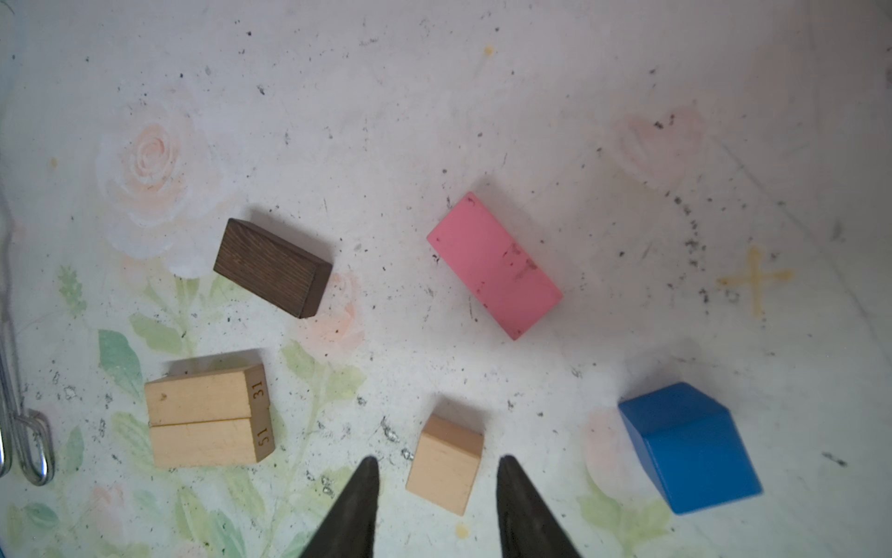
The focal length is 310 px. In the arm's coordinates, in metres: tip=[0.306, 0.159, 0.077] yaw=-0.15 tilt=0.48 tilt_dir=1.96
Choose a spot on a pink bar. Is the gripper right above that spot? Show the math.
Pink bar: pixel (495, 265)
Spot straight below the gripper: (467, 392)
Offset right in the image ≈ 0.014 m
Offset up in the image ≈ 0.060 m
Image right, in the arm's axes = (cos(yaw), sin(yaw)) = (cos(-0.15), sin(-0.15)) = (0.989, -0.149)
Image up, in the arm's axes = (-sin(yaw), cos(yaw)) = (0.149, 0.989)
Move = offset right × image right + offset up × image up = 0.014 × (0.989, -0.149) + 0.060 × (0.149, 0.989) = (0.023, 0.057) m
Goal = tip + move = (0.306, 0.159) + (0.023, 0.057) = (0.329, 0.216) m
Distance to move = √(0.023² + 0.057²) = 0.061 m
Lined up (within 0.02 m)? 0.061 ≥ 0.02, so no
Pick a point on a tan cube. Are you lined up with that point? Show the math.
Tan cube: pixel (444, 464)
Spot straight below the gripper: (467, 392)
Offset right in the image ≈ -0.007 m
Offset up in the image ≈ -0.024 m
Image right, in the arm's axes = (cos(yaw), sin(yaw)) = (cos(-0.15), sin(-0.15)) = (0.989, -0.149)
Image up, in the arm's axes = (-sin(yaw), cos(yaw)) = (0.149, 0.989)
Move = offset right × image right + offset up × image up = -0.007 × (0.989, -0.149) + (-0.024) × (0.149, 0.989) = (-0.010, -0.023) m
Goal = tip + move = (0.306, 0.159) + (-0.010, -0.023) = (0.296, 0.136) m
Distance to move = √((-0.010)² + (-0.023)²) = 0.025 m
Lined up (within 0.02 m)? 0.025 ≥ 0.02, so no
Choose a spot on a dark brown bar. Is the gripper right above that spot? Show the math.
Dark brown bar: pixel (273, 268)
Spot straight below the gripper: (467, 392)
Offset right in the image ≈ -0.099 m
Offset up in the image ≈ 0.060 m
Image right, in the arm's axes = (cos(yaw), sin(yaw)) = (cos(-0.15), sin(-0.15)) = (0.989, -0.149)
Image up, in the arm's axes = (-sin(yaw), cos(yaw)) = (0.149, 0.989)
Move = offset right × image right + offset up × image up = -0.099 × (0.989, -0.149) + 0.060 × (0.149, 0.989) = (-0.089, 0.074) m
Goal = tip + move = (0.306, 0.159) + (-0.089, 0.074) = (0.217, 0.233) m
Distance to move = √((-0.089)² + 0.074²) = 0.116 m
Lined up (within 0.02 m)? 0.116 ≥ 0.02, so no
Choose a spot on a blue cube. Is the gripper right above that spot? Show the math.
Blue cube: pixel (690, 447)
Spot straight below the gripper: (467, 392)
Offset right in the image ≈ 0.085 m
Offset up in the image ≈ -0.001 m
Image right, in the arm's axes = (cos(yaw), sin(yaw)) = (cos(-0.15), sin(-0.15)) = (0.989, -0.149)
Image up, in the arm's axes = (-sin(yaw), cos(yaw)) = (0.149, 0.989)
Move = offset right × image right + offset up × image up = 0.085 × (0.989, -0.149) + (-0.001) × (0.149, 0.989) = (0.084, -0.014) m
Goal = tip + move = (0.306, 0.159) + (0.084, -0.014) = (0.390, 0.145) m
Distance to move = √(0.084² + (-0.014)²) = 0.085 m
Lined up (within 0.02 m)? 0.085 ≥ 0.02, so no
